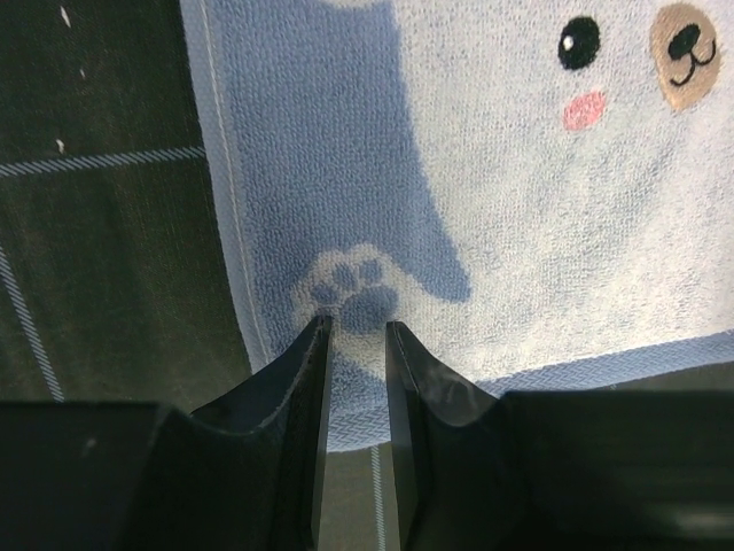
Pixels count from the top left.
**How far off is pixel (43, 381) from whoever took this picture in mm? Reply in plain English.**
Along the camera's viewing axis, pixel (43, 381) is 144 mm out.

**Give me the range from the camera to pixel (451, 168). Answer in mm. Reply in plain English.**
The estimated depth of pixel (451, 168) from the camera is 138 mm.

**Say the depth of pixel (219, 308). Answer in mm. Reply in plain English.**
From where the picture was taken, pixel (219, 308) is about 147 mm away.

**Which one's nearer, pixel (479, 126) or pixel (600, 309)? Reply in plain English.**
Comparing pixel (479, 126) with pixel (600, 309), the nearer to the camera is pixel (479, 126).

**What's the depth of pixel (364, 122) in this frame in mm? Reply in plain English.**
The range from the camera to pixel (364, 122) is 129 mm.

